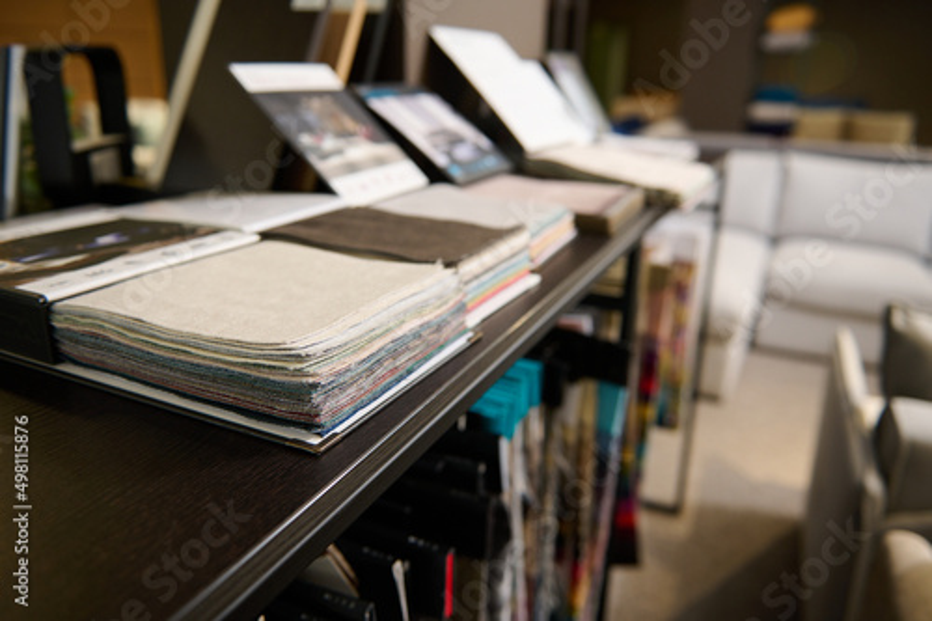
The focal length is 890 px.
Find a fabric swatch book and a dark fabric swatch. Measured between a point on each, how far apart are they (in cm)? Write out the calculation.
Fabric swatch book: at (267, 338), depth ≈ 64.4 cm
Dark fabric swatch: at (392, 235), depth ≈ 86.7 cm
Offset in the image plane ≈ 11.8 cm
Depth offset = 86.7 - 64.4 = 22.3 cm
Straight-line distance = √(offset in the image plane² + depth offset²) = √(11.8² + 22.3²) = 25.2 cm
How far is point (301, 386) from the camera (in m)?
0.636
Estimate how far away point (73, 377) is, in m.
0.720
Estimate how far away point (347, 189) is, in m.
1.019
